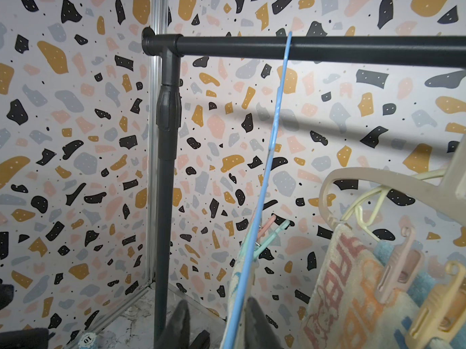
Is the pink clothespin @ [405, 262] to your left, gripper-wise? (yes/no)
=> No.
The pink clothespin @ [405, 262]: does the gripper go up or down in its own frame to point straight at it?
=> Down.
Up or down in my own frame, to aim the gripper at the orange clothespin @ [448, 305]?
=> Down.
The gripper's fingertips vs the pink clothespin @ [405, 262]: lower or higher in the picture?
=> Lower.
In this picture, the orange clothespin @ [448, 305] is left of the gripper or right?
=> right
